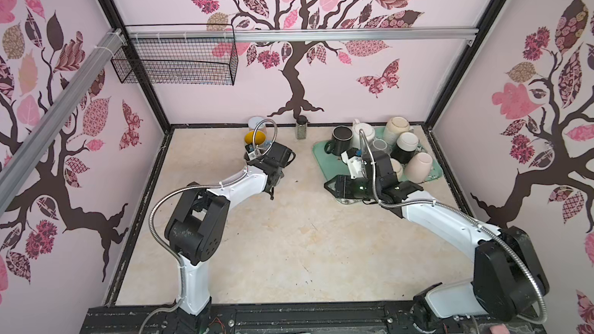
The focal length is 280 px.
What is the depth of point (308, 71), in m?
1.088
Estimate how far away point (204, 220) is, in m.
0.508
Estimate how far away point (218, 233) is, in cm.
53.3
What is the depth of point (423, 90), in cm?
117.9
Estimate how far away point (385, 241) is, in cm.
90.7
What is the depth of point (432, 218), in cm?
55.0
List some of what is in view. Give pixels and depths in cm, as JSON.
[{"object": "glass spice jar black lid", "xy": [301, 121], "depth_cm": 112.9}, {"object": "cream beige mug", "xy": [397, 125], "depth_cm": 110.6}, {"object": "black mug white base", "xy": [407, 144], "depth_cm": 103.4}, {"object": "pale pink mug", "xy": [420, 167], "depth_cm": 98.8}]
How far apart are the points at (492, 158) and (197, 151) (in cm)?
103.1
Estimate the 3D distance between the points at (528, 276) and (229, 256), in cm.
72.8
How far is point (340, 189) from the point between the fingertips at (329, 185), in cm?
8.9
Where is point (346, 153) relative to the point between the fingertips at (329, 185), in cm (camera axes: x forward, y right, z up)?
-5.2, 4.1, 10.2
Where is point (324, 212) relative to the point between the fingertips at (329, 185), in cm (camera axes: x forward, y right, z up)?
10.3, 0.0, -10.5
